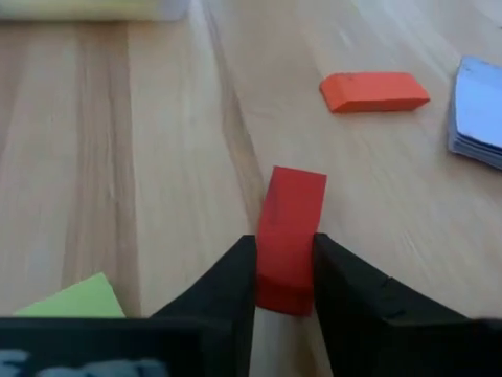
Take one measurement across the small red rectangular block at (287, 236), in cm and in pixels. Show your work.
True span ≈ 5.1 cm
Edges: (279, 312), (295, 168)
Span in pixels = √((295 − 279)² + (312 − 168)²) = 145 px
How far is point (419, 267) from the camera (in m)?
0.117
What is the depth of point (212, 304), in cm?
6.3
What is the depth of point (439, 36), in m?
0.203
